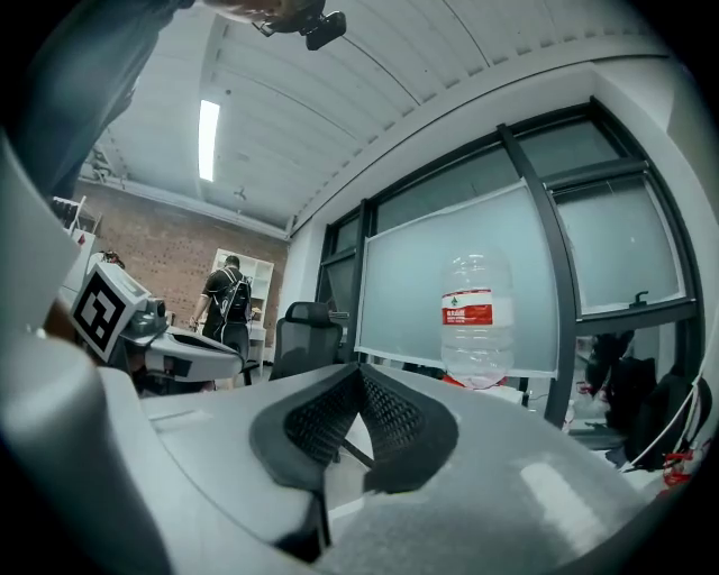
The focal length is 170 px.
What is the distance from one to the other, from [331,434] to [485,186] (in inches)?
63.42

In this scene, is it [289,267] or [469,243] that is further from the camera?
[289,267]

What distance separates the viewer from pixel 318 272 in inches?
98.08

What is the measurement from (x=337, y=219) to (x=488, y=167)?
2045mm

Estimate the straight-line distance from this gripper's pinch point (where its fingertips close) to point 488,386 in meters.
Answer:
0.545

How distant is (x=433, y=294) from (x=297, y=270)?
2070 millimetres

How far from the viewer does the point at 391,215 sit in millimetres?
1794

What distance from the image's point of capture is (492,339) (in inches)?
14.61

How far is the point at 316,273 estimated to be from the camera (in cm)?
246.8

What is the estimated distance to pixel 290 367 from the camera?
108.4cm

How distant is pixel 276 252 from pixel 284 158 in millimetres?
1814

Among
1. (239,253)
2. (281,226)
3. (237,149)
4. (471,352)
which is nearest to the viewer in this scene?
(471,352)

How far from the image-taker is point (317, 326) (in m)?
1.224

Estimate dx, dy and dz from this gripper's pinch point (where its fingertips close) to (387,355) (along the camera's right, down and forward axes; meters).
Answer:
(0.244, 0.577, 1.290)

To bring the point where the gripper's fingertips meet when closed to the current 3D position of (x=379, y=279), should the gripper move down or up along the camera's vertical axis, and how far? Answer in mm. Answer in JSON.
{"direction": "up", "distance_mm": 95}

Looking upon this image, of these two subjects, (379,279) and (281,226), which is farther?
(281,226)

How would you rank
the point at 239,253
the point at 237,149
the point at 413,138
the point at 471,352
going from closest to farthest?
the point at 471,352, the point at 413,138, the point at 237,149, the point at 239,253

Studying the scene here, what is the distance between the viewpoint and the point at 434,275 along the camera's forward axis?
1.218m

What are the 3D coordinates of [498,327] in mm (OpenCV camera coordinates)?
(372, 119, 372)

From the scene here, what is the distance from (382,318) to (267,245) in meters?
2.686

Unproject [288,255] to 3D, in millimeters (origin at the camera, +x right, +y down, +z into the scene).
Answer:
(-1408, -548, 3152)

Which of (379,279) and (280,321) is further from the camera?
(379,279)

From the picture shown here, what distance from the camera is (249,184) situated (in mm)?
2071

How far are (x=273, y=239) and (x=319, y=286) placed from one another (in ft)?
5.213

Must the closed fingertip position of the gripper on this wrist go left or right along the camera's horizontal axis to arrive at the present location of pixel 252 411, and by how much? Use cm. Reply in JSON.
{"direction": "left", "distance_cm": 3.1}

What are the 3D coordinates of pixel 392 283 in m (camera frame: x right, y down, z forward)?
(0.298, 0.002, 1.516)

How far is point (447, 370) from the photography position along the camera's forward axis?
1.590ft
